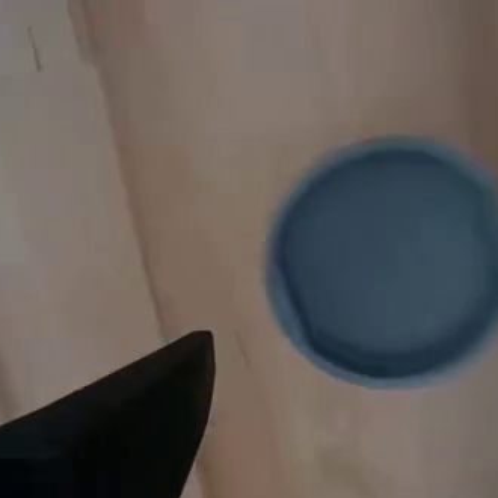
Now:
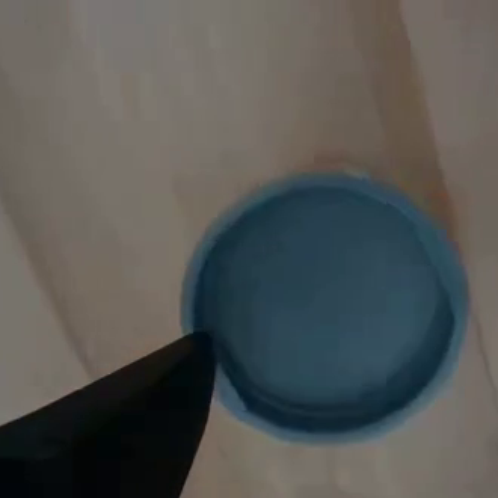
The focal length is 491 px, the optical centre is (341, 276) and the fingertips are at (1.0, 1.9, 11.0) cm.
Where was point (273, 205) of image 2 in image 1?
[357, 165]
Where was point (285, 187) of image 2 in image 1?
[370, 148]
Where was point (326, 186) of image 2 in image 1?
[408, 149]
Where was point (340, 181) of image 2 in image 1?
[422, 145]
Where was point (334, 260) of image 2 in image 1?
[401, 224]
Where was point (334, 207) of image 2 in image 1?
[410, 175]
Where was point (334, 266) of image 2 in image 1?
[400, 230]
